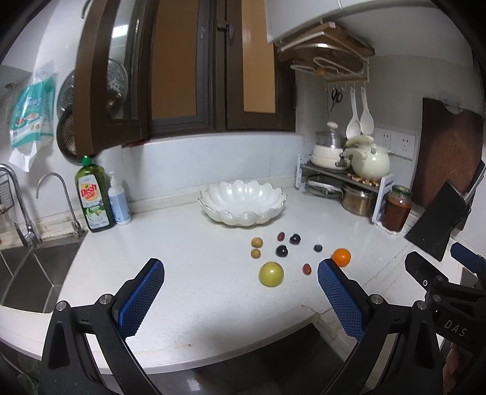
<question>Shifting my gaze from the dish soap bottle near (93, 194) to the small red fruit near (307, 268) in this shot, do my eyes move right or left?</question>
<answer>right</answer>
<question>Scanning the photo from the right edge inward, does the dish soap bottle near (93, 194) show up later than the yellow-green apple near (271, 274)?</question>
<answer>yes</answer>
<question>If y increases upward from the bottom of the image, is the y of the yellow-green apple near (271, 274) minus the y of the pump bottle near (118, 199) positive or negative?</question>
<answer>negative</answer>
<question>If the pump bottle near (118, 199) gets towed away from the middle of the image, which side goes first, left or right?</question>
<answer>left</answer>
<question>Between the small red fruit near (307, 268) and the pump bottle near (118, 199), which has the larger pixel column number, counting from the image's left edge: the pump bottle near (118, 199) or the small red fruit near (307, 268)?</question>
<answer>the small red fruit</answer>
